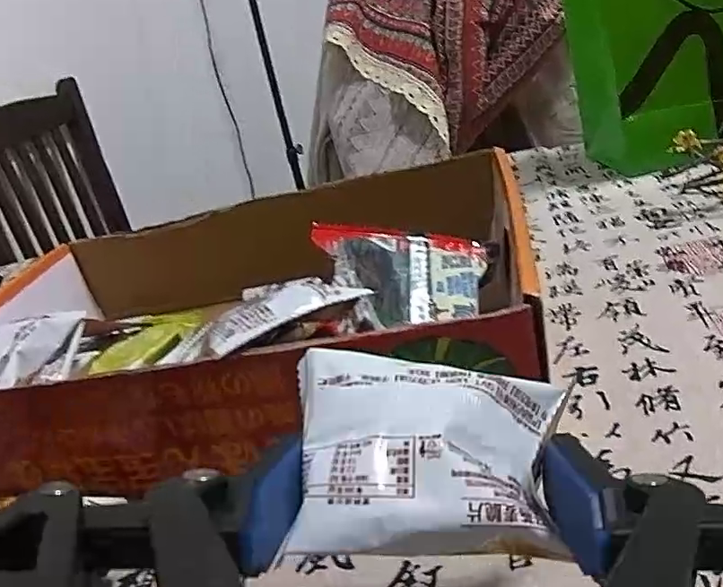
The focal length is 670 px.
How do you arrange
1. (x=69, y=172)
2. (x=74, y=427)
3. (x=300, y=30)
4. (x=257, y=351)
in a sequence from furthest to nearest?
(x=300, y=30), (x=69, y=172), (x=74, y=427), (x=257, y=351)

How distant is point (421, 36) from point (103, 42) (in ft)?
2.491

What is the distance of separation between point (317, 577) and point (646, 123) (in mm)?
449

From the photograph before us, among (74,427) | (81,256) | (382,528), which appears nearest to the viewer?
(382,528)

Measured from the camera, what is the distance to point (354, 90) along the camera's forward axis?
1.165 meters

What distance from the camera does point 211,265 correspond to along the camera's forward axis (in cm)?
46.7

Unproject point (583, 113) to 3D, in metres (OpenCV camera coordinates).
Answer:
(0.203, -0.167, 0.577)

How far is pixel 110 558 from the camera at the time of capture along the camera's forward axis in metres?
0.088

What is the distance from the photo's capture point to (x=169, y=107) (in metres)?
1.658

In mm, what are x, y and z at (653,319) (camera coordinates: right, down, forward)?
(145, 13, 311)

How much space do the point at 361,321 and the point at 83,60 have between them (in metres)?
1.317

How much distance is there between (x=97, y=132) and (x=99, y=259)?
3.265 feet

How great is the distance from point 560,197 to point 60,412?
0.402 m

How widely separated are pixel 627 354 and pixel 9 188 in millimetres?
1044

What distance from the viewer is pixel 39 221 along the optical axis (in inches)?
42.47

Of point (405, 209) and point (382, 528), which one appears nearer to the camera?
point (382, 528)

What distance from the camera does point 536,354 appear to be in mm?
213

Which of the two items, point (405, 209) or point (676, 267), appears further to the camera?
point (405, 209)

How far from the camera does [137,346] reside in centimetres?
38.1

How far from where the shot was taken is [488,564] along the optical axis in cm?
20.2

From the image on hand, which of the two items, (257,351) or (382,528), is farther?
(257,351)

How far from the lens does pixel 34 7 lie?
114.2 centimetres

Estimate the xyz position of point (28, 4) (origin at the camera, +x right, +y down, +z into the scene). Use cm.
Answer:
(-67.6, -56.8, 112.2)
